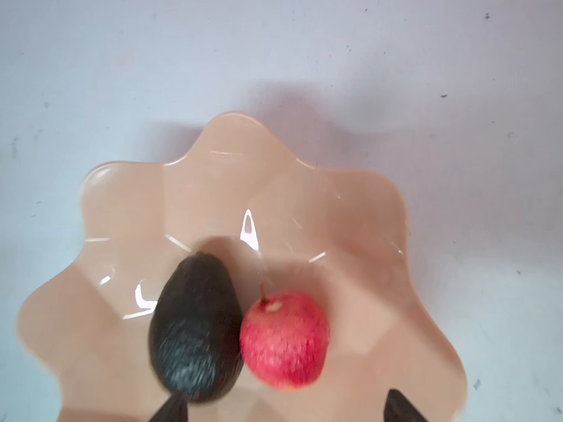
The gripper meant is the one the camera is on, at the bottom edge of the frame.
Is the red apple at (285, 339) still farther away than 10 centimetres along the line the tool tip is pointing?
no

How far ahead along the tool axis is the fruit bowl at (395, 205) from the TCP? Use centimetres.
I'd say 7.4 centimetres.

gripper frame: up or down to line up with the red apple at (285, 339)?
The gripper should go down.

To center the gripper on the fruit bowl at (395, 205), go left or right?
Right, I think.

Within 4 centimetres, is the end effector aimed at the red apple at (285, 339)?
yes

